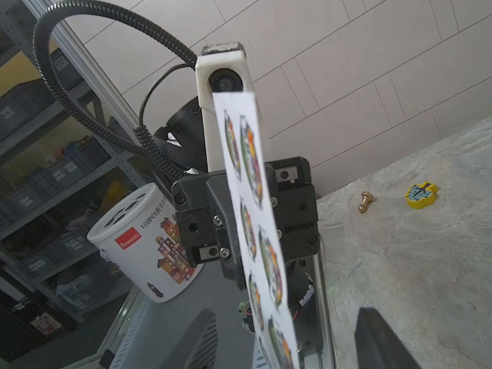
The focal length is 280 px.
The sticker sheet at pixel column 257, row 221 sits 33 mm from the gripper's fingertips.
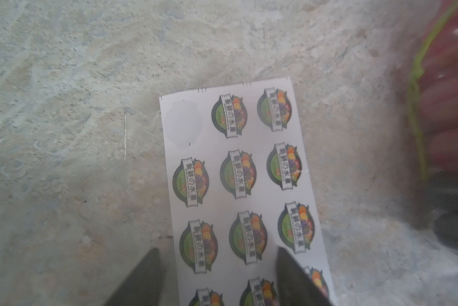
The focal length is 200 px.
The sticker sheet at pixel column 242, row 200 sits 25 mm from the gripper's fingertips.
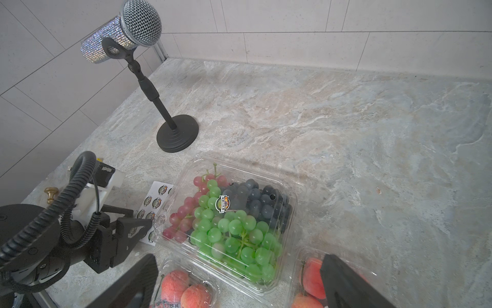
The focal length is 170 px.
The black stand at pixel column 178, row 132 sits 405 mm from the gripper's fingertips.
